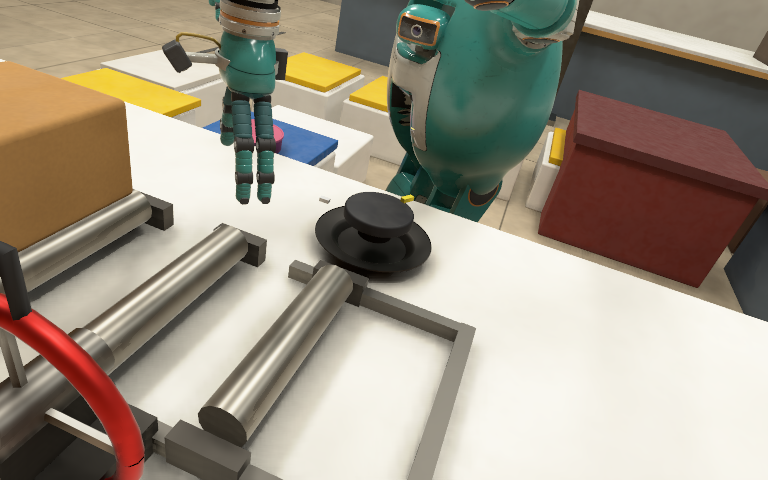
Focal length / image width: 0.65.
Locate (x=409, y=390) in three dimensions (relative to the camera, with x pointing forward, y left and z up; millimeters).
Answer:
(557, -28, -167)

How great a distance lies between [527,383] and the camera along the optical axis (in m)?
0.60

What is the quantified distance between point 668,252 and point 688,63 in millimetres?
2577

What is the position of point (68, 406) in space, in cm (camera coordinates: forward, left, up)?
(37.7, 23.6, -12.5)

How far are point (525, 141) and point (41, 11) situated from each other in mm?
4975

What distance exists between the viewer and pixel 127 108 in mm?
1027

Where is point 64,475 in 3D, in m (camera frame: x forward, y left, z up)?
(0.374, 0.238, -0.175)

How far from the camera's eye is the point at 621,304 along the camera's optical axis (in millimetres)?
782

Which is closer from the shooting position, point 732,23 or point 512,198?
point 512,198

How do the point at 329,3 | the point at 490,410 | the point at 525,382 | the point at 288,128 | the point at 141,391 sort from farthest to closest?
the point at 329,3
the point at 288,128
the point at 525,382
the point at 490,410
the point at 141,391

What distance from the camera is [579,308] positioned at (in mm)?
751

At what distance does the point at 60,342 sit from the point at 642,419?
23.35 inches

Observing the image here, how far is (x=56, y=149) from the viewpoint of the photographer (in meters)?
0.53

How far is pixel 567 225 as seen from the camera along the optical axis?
2673 millimetres

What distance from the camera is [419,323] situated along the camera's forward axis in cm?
63.8

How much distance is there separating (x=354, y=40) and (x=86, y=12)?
2.49m

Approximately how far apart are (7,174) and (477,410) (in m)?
0.53

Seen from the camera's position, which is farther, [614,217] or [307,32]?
[307,32]

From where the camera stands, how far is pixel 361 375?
56.2cm

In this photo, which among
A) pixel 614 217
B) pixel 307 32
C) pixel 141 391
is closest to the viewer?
pixel 141 391

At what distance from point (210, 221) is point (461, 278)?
38.5cm

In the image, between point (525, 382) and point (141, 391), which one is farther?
point (525, 382)

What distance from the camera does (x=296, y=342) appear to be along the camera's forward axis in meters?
0.51
